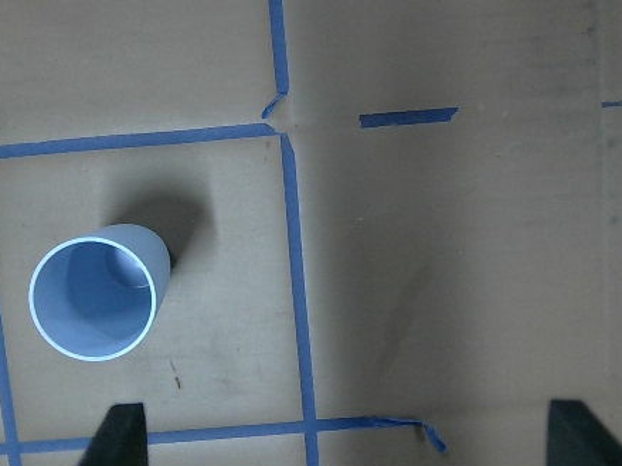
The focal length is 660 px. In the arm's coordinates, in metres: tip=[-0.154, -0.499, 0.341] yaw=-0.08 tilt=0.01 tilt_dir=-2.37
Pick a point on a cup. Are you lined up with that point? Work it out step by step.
Cup: at (95, 289)
Going straight down, the gripper lands at: (320, 195)
Error right in the image ≈ -0.167 m
Error up in the image ≈ -0.067 m
Image right, in the arm's axes = (cos(yaw), sin(yaw)) = (cos(-0.08), sin(-0.08)) = (0.997, -0.080)
Image up, in the arm's axes = (-sin(yaw), cos(yaw)) = (0.080, 0.997)
Move = error right × image right + error up × image up = -0.167 × (0.997, -0.080) + (-0.067) × (0.080, 0.997) = (-0.172, -0.053) m
Goal = tip + move = (-0.154, -0.499) + (-0.172, -0.053) = (-0.326, -0.552) m
Distance to move = √((-0.172)² + (-0.053)²) = 0.180 m
Lined up (within 0.02 m)? 0.180 ≥ 0.02, so no
